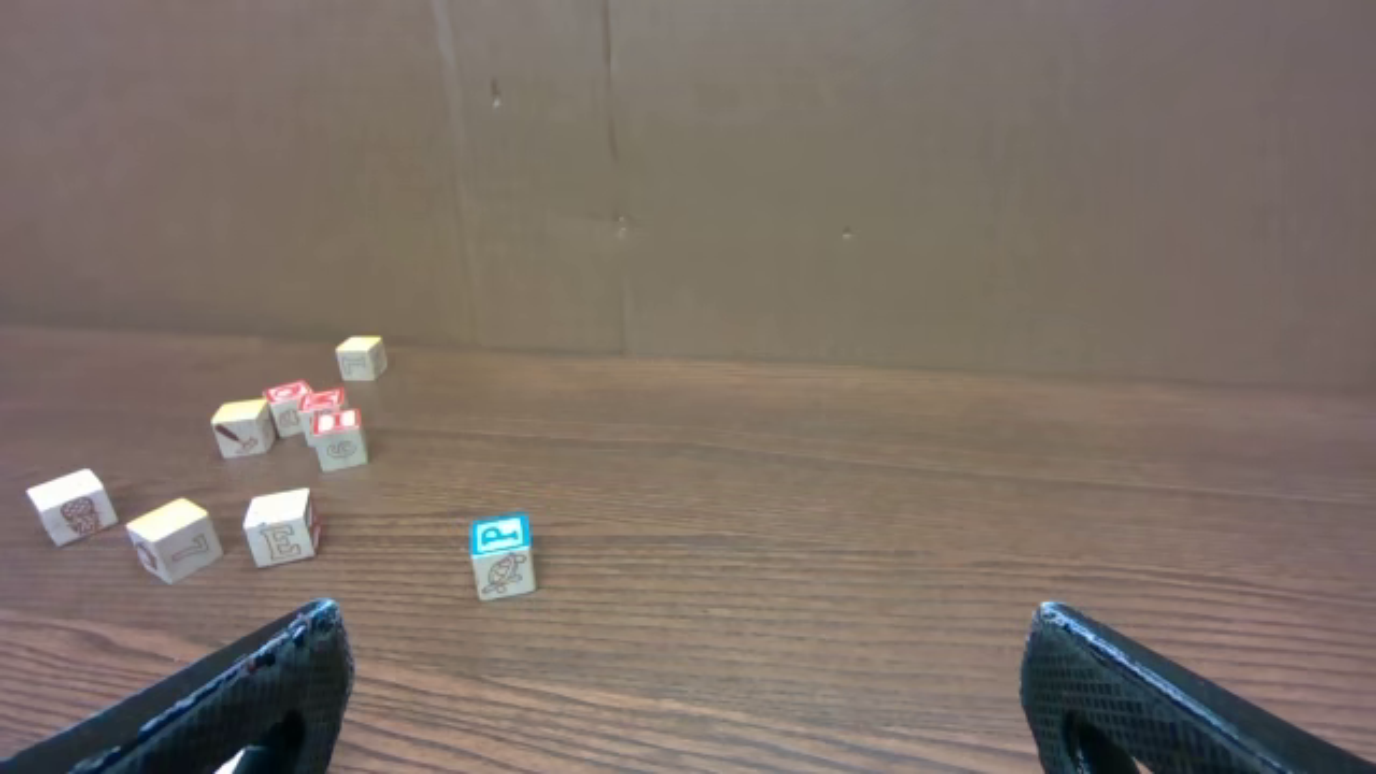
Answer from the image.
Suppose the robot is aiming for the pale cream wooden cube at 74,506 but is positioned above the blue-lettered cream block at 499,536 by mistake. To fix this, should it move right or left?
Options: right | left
left
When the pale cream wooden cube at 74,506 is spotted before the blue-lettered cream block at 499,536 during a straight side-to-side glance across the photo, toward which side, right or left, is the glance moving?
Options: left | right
right
